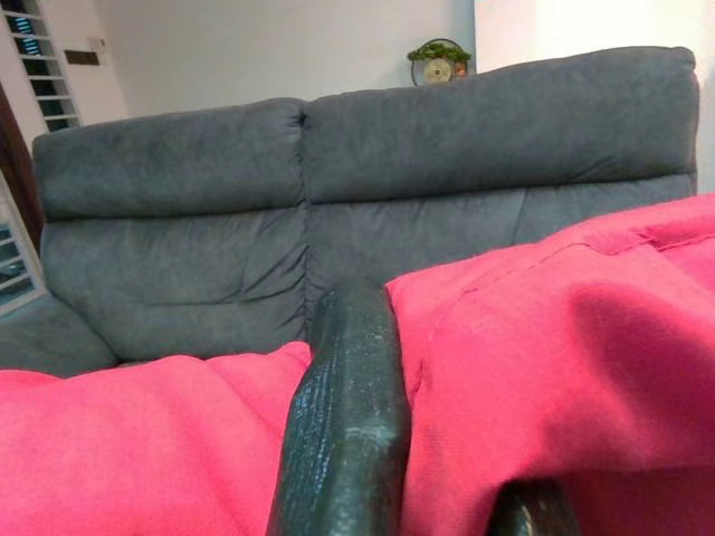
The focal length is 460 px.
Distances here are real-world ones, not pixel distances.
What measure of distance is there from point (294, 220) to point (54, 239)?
581mm

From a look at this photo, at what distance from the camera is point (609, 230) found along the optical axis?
6.9 centimetres

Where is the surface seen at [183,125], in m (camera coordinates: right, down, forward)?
(-0.363, -0.288, 0.932)

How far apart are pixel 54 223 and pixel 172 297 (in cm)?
36.7

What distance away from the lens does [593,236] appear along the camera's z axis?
0.068 meters

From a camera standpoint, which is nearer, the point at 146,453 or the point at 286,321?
the point at 146,453

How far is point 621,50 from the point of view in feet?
2.474

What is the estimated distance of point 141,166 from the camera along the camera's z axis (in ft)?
3.093

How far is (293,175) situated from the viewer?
907 mm

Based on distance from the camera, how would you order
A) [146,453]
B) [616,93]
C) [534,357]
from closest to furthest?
[534,357], [146,453], [616,93]

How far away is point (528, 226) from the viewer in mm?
797

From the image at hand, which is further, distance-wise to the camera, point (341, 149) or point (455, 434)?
point (341, 149)

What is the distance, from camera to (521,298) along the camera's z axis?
0.061 m

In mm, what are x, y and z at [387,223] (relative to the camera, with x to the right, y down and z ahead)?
(49, -80, 865)

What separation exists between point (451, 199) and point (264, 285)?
41.1 cm

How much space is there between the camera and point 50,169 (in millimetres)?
1007

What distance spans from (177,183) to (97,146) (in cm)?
20.3

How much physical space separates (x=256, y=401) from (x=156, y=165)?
964 mm

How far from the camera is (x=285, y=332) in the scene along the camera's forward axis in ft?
3.060

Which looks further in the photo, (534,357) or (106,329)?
(106,329)

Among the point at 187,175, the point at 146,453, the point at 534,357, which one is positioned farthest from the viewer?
the point at 187,175

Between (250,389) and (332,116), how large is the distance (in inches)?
32.66

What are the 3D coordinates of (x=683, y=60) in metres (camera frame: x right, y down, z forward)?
(0.522, -0.332, 0.737)
